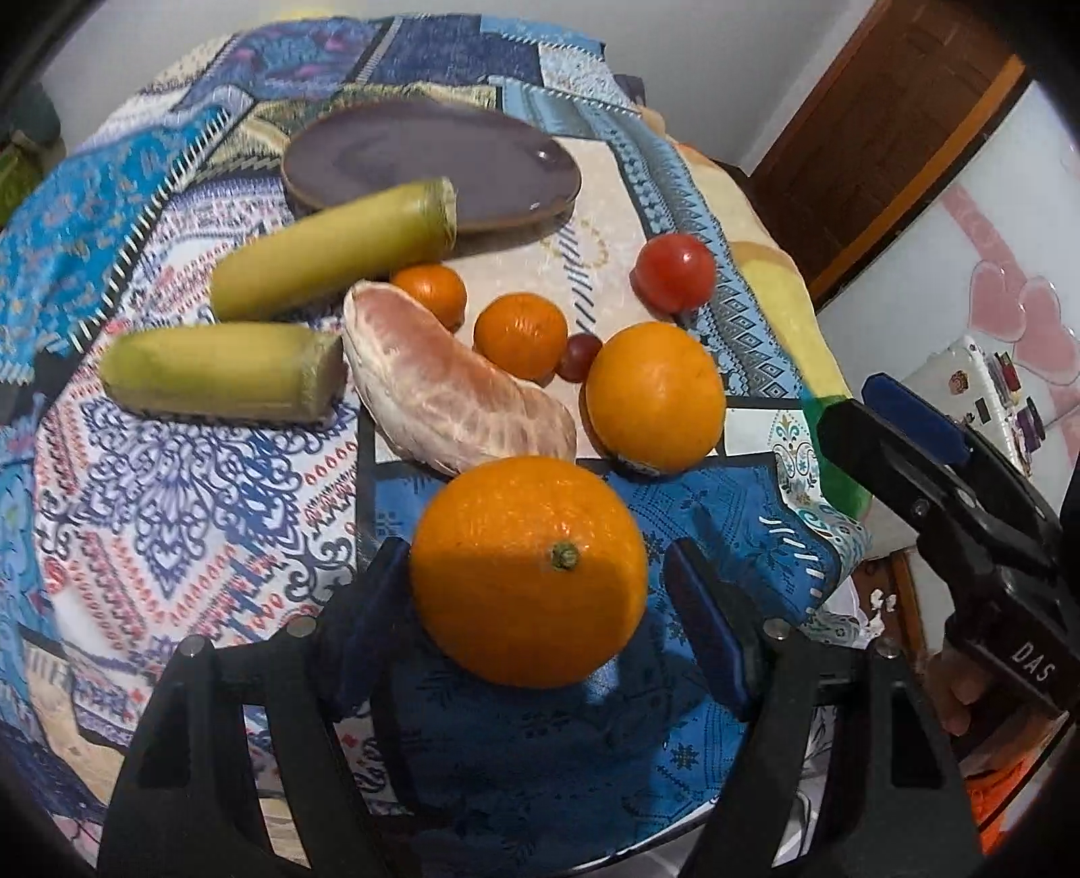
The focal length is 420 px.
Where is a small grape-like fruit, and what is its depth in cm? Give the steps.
Location: (578, 356)
Opposite edges: (565, 381), (589, 334)
Span in the image = √((589 - 565)² + (381 - 334)²) = 53 px
Real span ≈ 2.4 cm
Depth = focal length × real span / span in the image = 420 × 2.4 / 53 = 19.0 cm
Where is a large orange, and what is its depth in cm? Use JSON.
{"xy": [529, 571], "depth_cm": 9.2}
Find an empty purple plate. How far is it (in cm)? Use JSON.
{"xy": [432, 161], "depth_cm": 22.8}
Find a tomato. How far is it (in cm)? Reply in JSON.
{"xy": [676, 271], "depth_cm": 20.9}
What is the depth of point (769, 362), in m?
0.234
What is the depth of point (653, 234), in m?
0.261
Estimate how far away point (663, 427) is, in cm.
15.0
